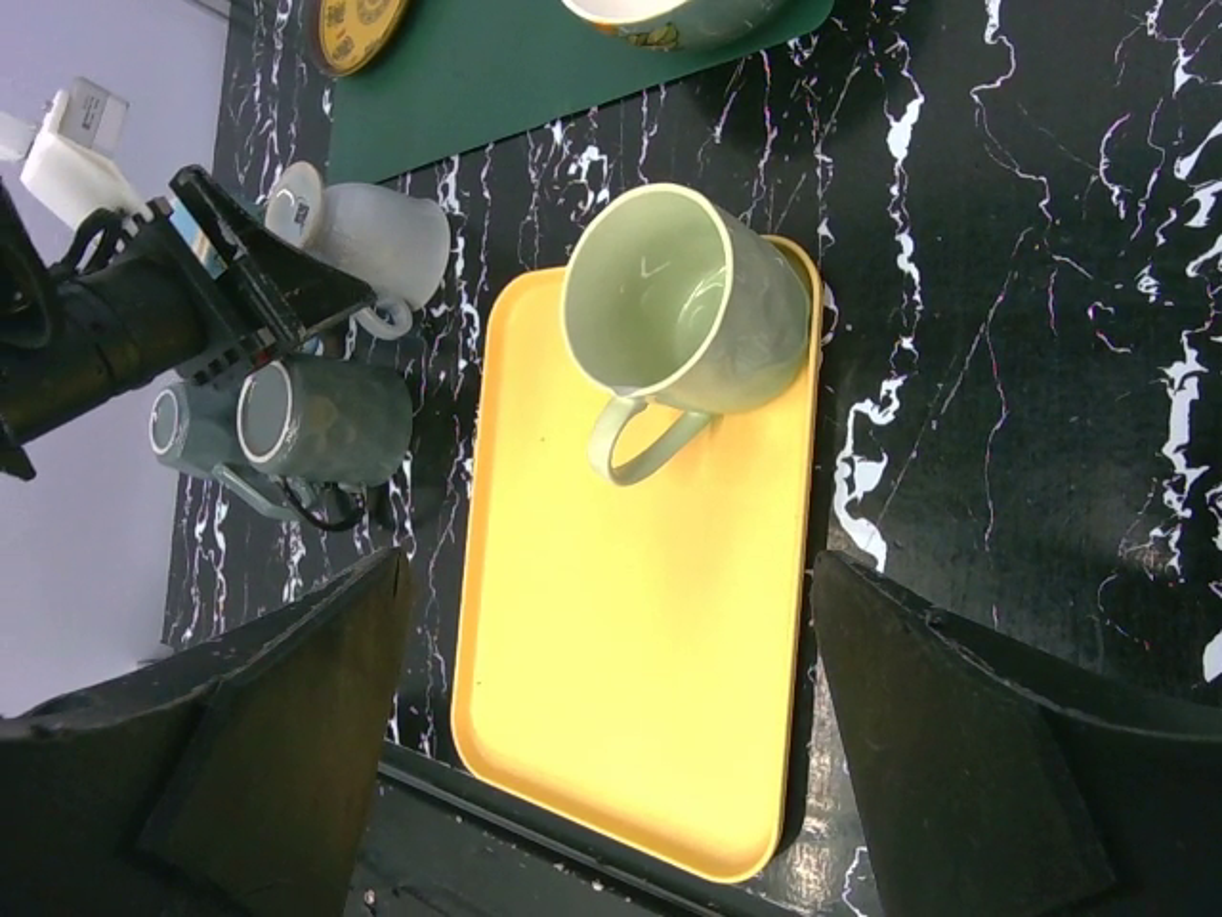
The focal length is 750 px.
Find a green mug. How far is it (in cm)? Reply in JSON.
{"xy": [684, 310], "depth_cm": 38.3}
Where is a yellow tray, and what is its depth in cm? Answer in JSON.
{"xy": [631, 621], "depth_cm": 40.0}
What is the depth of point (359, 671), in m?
0.117
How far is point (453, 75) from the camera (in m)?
0.537
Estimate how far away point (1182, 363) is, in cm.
26.6
